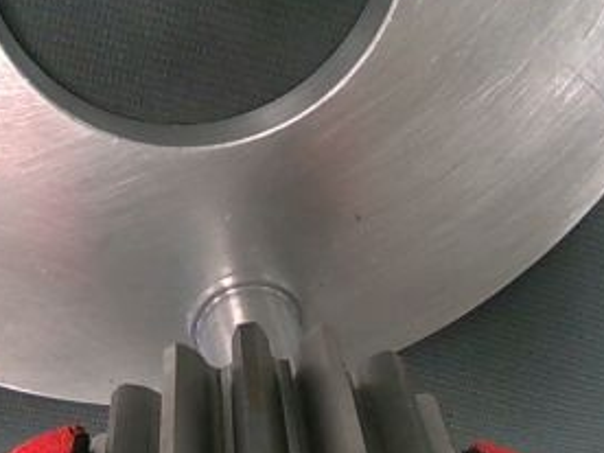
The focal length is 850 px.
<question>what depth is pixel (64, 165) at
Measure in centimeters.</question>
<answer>10.6 centimeters</answer>
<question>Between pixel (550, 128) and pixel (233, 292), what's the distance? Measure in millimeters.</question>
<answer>48 millimeters</answer>
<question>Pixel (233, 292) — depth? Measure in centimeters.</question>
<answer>11.8 centimeters</answer>
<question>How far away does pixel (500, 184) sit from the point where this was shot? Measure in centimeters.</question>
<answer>12.1 centimeters</answer>
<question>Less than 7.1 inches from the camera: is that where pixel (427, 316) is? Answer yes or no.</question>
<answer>Yes</answer>
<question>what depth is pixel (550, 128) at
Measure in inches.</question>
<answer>4.7 inches</answer>
